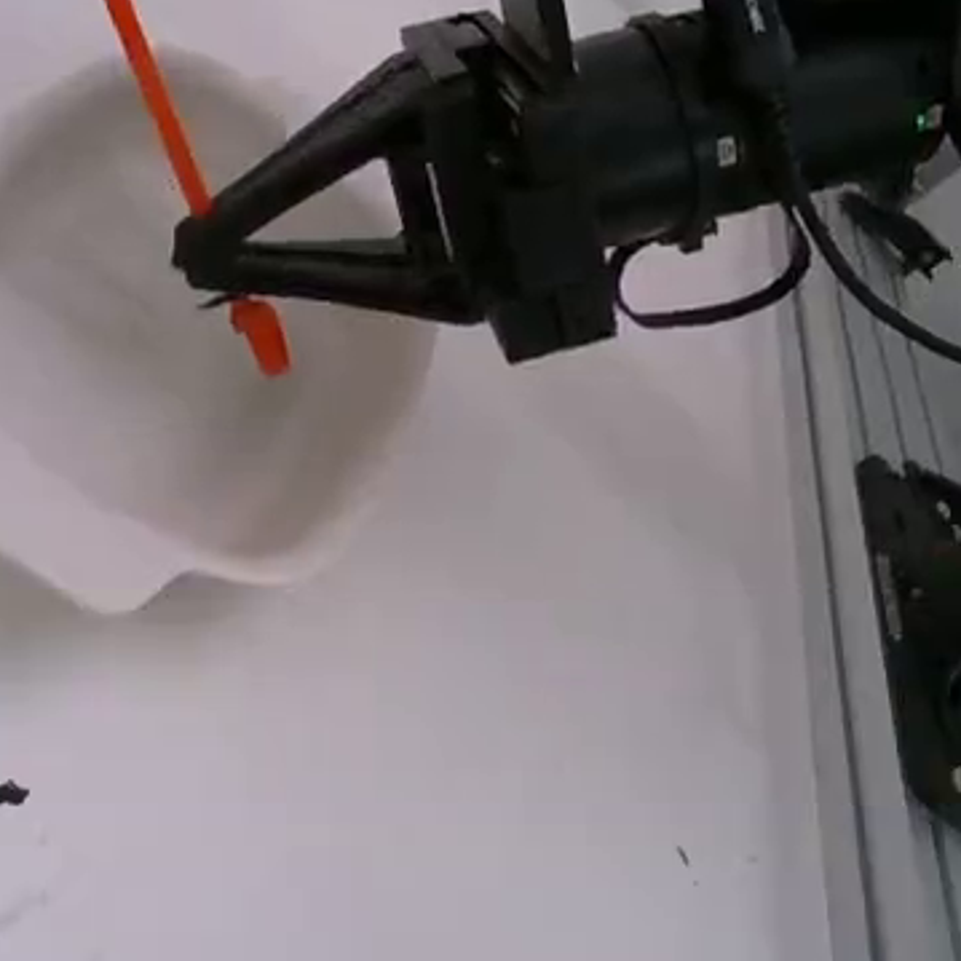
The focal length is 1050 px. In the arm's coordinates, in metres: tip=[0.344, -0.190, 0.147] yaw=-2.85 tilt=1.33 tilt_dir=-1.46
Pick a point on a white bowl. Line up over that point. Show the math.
White bowl: pixel (6, 496)
Going straight down, the gripper lands: below the picture
Error right in the picture ~ -0.031 m
Error up in the picture ~ 0.101 m
Picture right, in the arm's axes = (cos(yaw), sin(yaw)) = (cos(-2.85), sin(-2.85)) = (-0.958, -0.287)
Picture up, in the arm's axes = (-sin(yaw), cos(yaw)) = (0.287, -0.958)
Move = error right * picture right + error up * picture up = -0.031 * (-0.958, -0.287) + 0.101 * (0.287, -0.958) = (0.059, -0.088) m
New position = tip + move = (0.344, -0.190) + (0.059, -0.088) = (0.403, -0.278) m
Distance to move = sqrt(0.059**2 + (-0.088)**2) = 0.106 m
Already lined up (within 0.02 m)? 0.106 >= 0.02, so no
